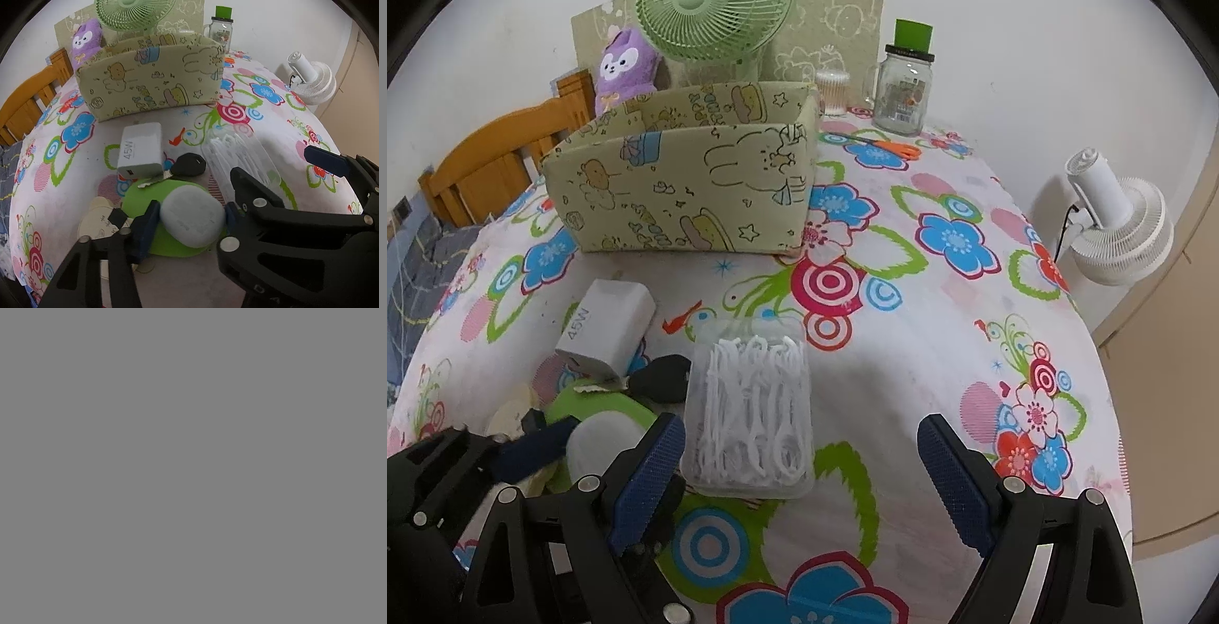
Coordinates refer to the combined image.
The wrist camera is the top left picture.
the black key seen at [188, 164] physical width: 3.7 centimetres
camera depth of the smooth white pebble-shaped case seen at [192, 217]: 10.4 centimetres
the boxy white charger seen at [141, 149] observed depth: 13.8 centimetres
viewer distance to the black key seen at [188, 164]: 15.4 centimetres
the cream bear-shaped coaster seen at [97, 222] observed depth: 10.9 centimetres
